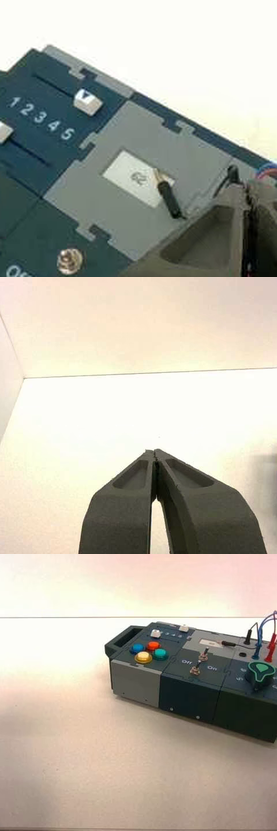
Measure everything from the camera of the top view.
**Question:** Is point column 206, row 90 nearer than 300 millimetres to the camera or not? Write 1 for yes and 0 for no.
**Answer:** 0

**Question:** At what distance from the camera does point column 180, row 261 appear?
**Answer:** 9.0 centimetres

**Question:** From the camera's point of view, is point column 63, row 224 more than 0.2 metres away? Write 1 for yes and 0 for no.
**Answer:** 1

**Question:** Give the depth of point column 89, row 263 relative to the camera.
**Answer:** 36.8 centimetres

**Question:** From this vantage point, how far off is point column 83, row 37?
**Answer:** 59.5 centimetres

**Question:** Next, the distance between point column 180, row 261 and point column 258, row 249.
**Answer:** 4.1 centimetres

